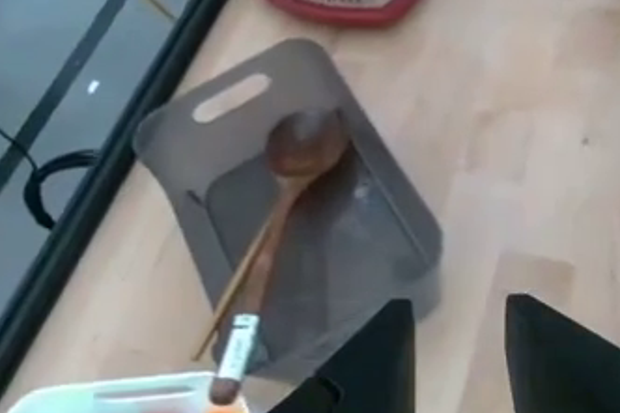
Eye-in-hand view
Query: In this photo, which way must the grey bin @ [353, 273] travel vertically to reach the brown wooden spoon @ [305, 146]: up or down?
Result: Up.
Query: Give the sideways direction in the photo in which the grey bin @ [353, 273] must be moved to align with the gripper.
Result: Right.
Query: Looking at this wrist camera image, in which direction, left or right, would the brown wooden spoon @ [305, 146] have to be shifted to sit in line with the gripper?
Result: Right.
